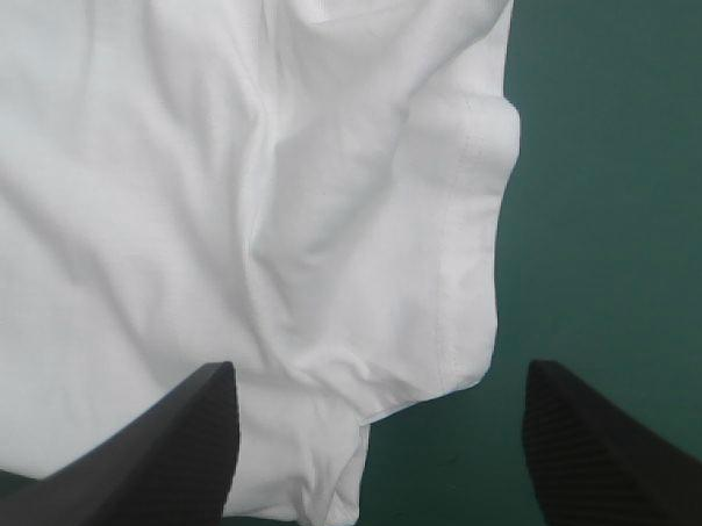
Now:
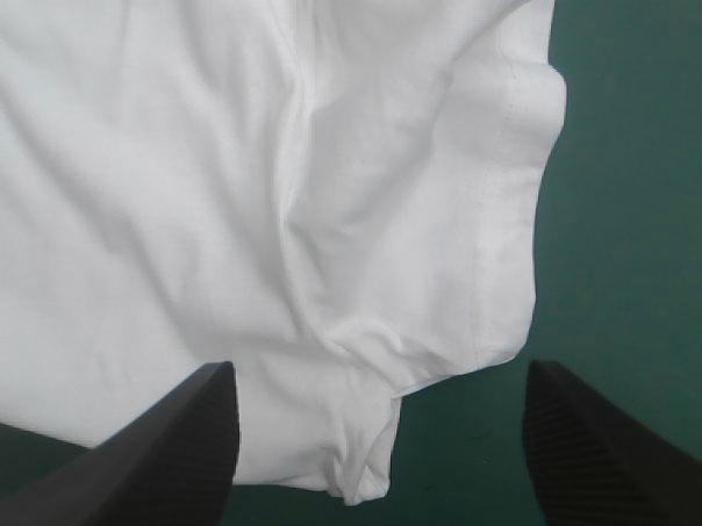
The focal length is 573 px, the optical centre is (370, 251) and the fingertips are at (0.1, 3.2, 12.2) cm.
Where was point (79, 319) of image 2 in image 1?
[42, 352]
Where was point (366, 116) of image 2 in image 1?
[327, 149]
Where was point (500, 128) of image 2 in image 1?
[458, 159]
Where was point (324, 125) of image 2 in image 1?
[287, 158]
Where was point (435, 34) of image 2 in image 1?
[391, 71]
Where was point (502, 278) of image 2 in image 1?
[465, 303]
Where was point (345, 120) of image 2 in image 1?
[307, 152]
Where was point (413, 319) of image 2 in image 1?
[378, 347]
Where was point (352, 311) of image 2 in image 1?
[318, 340]
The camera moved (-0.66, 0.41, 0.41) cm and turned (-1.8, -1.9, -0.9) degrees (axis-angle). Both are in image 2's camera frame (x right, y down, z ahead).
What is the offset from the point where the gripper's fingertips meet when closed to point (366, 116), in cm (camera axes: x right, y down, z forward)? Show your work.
Match in image 1: (327, 149)
Lens distortion: small
Without the rotation = (327, 149) rotated by (1.8, 1.9, 0.9) degrees = (348, 130)
Shift in x = 348 - 366 = -18 px
Pixels from centre = 348 - 370 = -22 px
Depth = (focal length · move right - pixels from centre · move ahead) / shift = (573 · (-0.66) - (-22) · 0.41) / (-18) = (-378.18 - (-9.02)) / (-18) = -369.16 / (-18) = 20.5 cm
Right of the camera = (x - centre x) · depth / focal length = (366 - 370) · 20.5 / 573 = -0.1 cm
Down from the camera = (y - centre y) · depth / focal length = (116 - 251) · 20.5 / 573 = -4.8 cm
Offset = (right, down, depth) - fingertips = (-0.1, -4.8, 20.5) - (0.1, 3.2, 12.2) = (-0.2, -8.0, 8.3) cm
Between the fingers? no
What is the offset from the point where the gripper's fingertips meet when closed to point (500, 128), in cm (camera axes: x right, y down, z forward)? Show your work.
Match in image 1: (458, 159)
Lens distortion: small
Without the rotation = (458, 159) rotated by (1.8, 1.9, 0.9) degrees = (480, 141)
Shift in x = 480 - 500 = -20 px
Pixels from centre = 480 - 370 = 110 px
Depth = (focal length · move right - pixels from centre · move ahead) / shift = (573 · (-0.66) - 110 · 0.41) / (-20) = (-378.18 - 45.1) / (-20) = -423.28 / (-20) = 21.2 cm
Right of the camera = (x - centre x) · depth / focal length = (500 - 370) · 21.2 / 573 = 4.8 cm
Down from the camera = (y - centre y) · depth / focal length = (128 - 251) · 21.2 / 573 = -4.6 cm
Offset = (right, down, depth) - fingertips = (4.8, -4.6, 21.2) - (0.1, 3.2, 12.2) = (4.7, -7.8, 9.0) cm
Between the fingers? no
